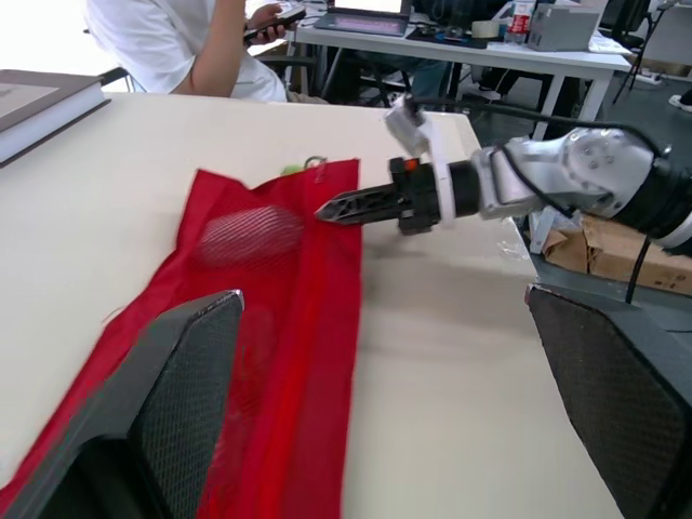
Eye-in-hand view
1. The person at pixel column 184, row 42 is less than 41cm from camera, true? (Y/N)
N
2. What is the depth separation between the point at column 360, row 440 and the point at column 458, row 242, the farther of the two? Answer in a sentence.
I'd say 15.8cm.
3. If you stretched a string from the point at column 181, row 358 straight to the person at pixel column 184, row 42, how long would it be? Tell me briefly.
Approximately 98.9cm.
